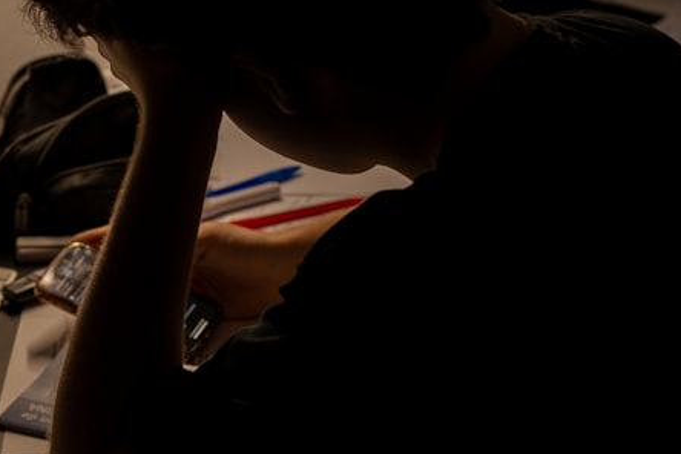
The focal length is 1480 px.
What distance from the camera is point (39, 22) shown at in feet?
3.71

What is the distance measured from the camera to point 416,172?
107 centimetres

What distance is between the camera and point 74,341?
43.6 inches

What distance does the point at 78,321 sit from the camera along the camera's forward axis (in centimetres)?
111

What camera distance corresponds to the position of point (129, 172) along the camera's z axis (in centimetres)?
114

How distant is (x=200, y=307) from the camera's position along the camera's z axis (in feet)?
4.44

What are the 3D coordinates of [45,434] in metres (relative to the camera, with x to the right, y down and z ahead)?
(-0.25, 0.18, 1.24)

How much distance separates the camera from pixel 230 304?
1.37 metres

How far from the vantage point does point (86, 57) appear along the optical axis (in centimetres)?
174

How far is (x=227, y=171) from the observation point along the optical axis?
5.34 ft
